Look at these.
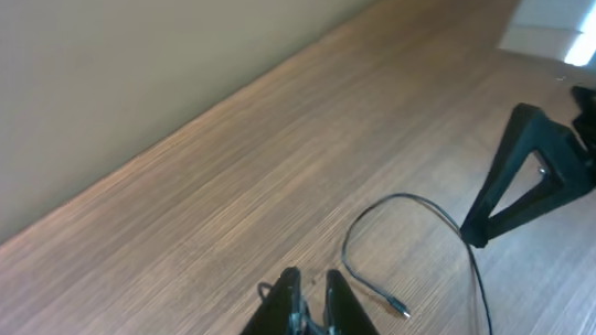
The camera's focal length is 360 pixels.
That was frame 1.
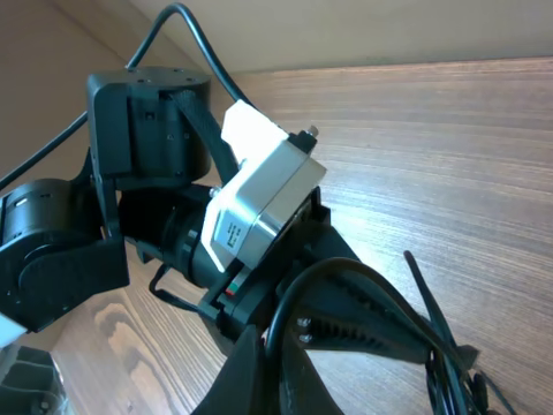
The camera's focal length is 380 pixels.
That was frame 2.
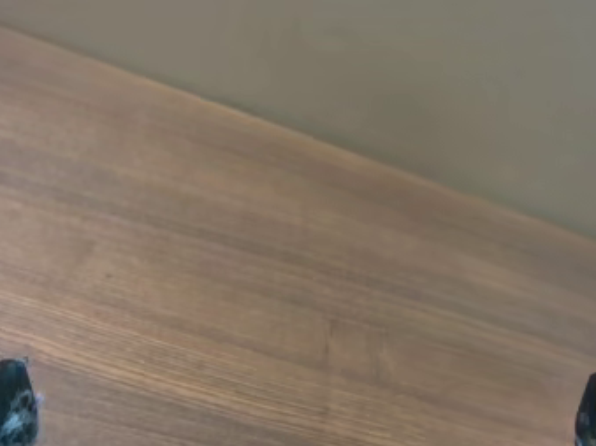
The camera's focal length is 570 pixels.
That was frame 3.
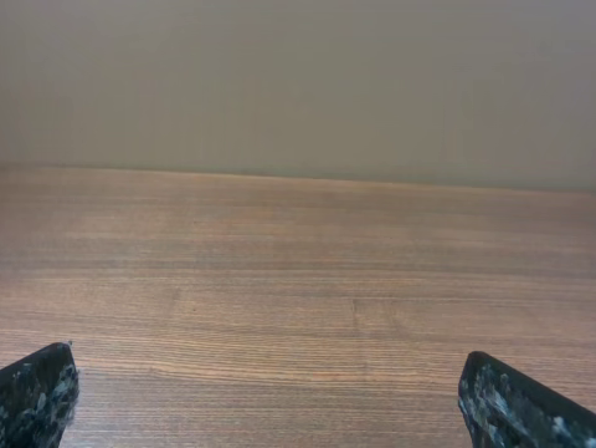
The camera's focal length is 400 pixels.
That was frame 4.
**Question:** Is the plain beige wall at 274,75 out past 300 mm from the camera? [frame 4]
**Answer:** yes

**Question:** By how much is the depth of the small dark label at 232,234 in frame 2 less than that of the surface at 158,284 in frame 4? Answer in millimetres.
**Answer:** 226 mm

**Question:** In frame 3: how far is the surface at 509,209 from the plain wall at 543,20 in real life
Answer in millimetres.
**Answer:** 215 mm

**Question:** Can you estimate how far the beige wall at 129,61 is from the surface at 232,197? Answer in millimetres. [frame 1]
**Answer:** 190 mm

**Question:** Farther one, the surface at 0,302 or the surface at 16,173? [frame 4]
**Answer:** the surface at 16,173

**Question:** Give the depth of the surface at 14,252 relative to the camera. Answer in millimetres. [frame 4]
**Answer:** 405 mm

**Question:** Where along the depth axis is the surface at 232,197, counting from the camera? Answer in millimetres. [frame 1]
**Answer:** 443 mm

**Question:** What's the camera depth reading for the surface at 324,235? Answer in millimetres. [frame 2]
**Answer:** 197 mm

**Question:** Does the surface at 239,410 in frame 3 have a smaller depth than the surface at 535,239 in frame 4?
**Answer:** yes

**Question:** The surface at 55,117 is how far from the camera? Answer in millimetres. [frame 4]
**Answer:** 581 mm

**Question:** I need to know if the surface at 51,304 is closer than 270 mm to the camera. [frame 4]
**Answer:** no

